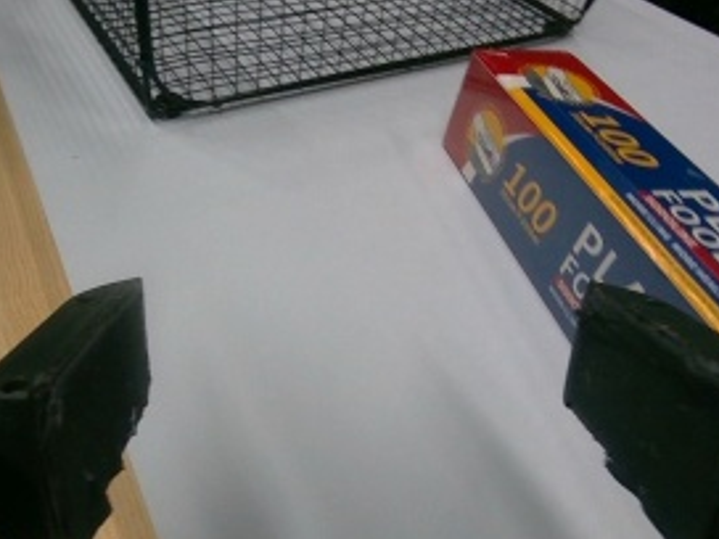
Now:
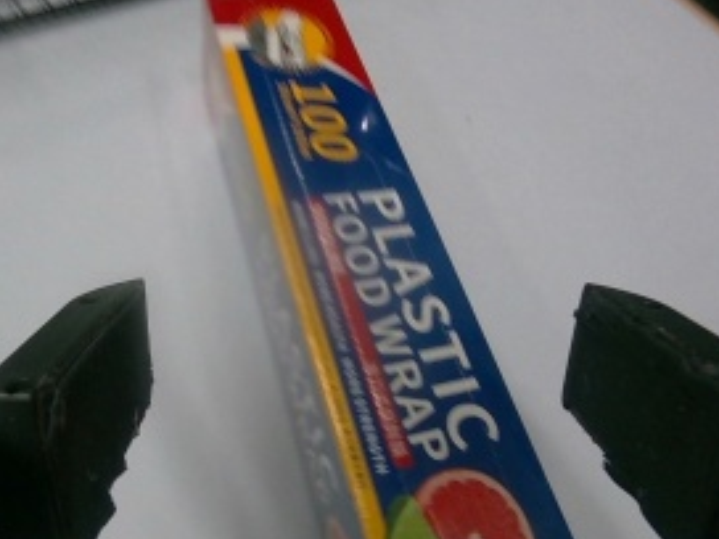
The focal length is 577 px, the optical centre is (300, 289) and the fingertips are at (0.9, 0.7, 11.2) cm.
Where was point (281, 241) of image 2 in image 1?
[627, 222]
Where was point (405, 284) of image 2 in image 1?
out of view
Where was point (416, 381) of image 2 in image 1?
out of view
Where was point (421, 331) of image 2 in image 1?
out of view
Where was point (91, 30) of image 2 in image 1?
[335, 102]
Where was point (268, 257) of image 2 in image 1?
[590, 246]
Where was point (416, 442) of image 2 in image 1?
out of view
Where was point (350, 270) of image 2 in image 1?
[702, 245]
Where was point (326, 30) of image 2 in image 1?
[588, 80]
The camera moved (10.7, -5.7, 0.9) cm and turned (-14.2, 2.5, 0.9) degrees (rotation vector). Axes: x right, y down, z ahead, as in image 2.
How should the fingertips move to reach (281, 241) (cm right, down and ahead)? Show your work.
Match in image 1: (627, 222)
Lens distortion: small
Without the rotation = (627, 222) rotated by (14.2, -2.5, -0.9) degrees = (611, 68)
Disparity in x = 611 − 281 = 330 px
Pixels from centre = 611 − 300 = 311 px
Depth = (focal length × move right − pixels from centre × move ahead) / disparity = (577 × 10.7 − 311 × 0.9) / 330 = (6173.9 − 279.9) / 330 = 5894 / 330 = 17.9 cm
Right of the camera = (x − centre x) × depth / focal length = (281 − 300) × 17.9 / 577 = -0.6 cm
Down from the camera = (y − centre y) × depth / focal length = (241 − 289) × 17.9 / 577 = -1.5 cm
From the fingertips = (right, down, depth) − fingertips = (-0.6, -1.5, 17.9) − (0.9, 0.7, 11.2) = (-1.5, -2.2, 6.7) cm
Between the fingers? no
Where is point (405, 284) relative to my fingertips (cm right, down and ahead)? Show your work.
Match in image 1: out of view, so can't triangulate
Depth ≈ 17.3 cm
Right of the camera = (x − centre x) × depth / focal length = (405 − 300) × 17.3 / 577 = 3.1 cm
Down from the camera = (y − centre y) × depth / focal length = (284 − 289) × 17.3 / 577 = -0.1 cm
From the fingertips = (right, down, depth) − fingertips = (3.1, -0.1, 17.3) − (0.9, 0.7, 11.2) = (2.2, -0.8, 6.1) cm
Between the fingers? no
